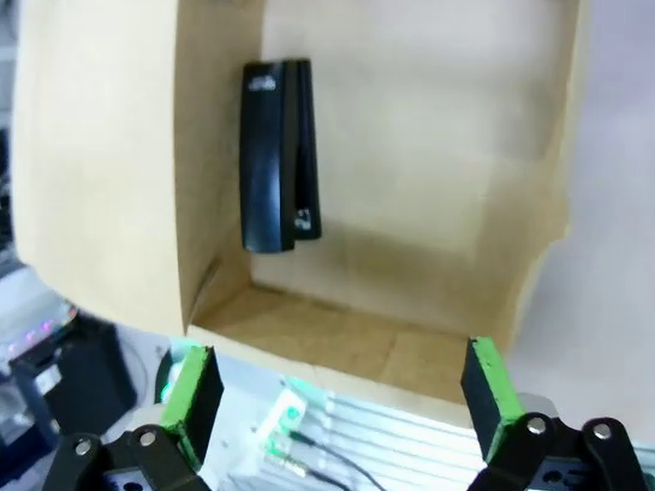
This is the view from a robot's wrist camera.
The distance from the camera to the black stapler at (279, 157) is 24.0 cm.
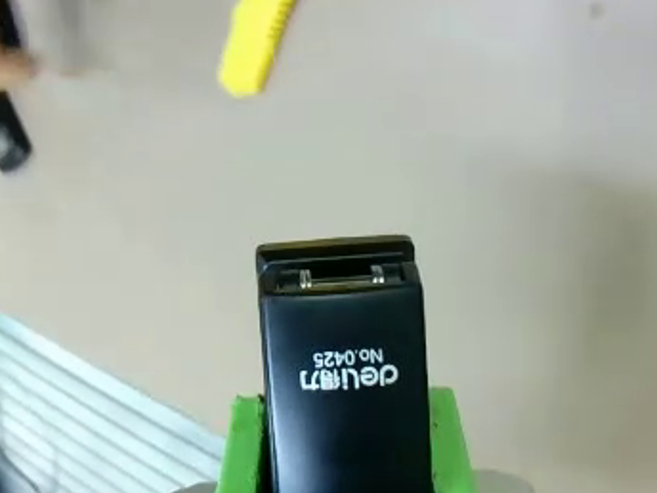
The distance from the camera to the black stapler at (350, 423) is 11.0 cm.
